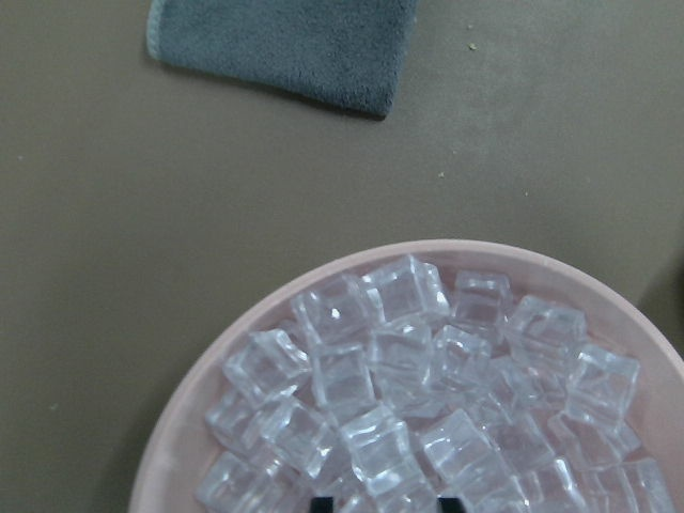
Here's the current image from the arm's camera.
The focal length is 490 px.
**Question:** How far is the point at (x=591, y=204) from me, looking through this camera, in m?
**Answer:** 0.266 metres

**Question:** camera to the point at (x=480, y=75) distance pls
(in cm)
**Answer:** 26.0 centimetres

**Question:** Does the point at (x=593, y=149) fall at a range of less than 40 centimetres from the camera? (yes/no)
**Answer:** yes

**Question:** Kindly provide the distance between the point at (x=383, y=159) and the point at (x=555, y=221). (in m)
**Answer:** 0.098 metres

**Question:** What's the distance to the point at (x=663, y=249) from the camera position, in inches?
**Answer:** 10.6 inches

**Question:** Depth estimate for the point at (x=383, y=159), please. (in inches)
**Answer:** 10.1 inches

